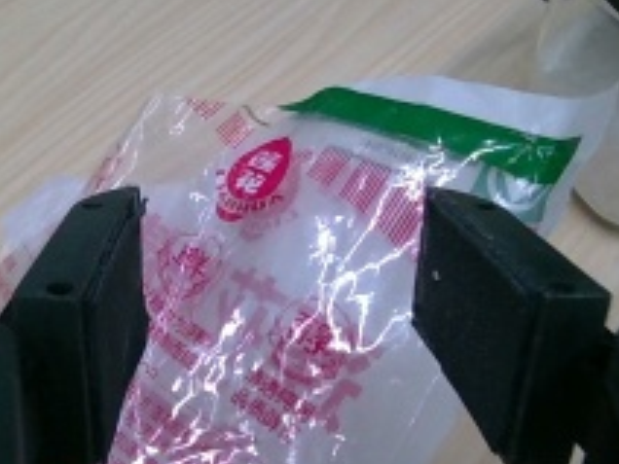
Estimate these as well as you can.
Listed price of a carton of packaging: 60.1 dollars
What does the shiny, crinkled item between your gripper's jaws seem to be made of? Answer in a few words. Thin, see-through plastic.
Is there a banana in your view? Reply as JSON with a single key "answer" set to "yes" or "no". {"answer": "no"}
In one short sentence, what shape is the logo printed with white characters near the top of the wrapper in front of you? It is shaped like a teardrop or leaf, with a pointed tip.
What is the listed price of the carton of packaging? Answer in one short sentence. The listed price is 60.1 dollars.
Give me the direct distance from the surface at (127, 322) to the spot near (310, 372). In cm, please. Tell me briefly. About 7 cm, straight-line.
